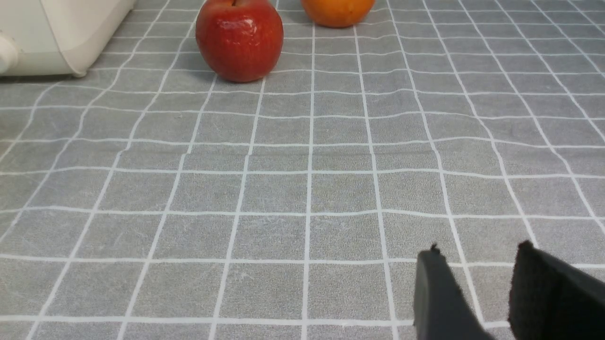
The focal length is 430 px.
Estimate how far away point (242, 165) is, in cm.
32.7
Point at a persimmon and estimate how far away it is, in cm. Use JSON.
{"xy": [345, 17], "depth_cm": 49.1}
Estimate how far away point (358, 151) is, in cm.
34.0
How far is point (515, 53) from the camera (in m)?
0.462
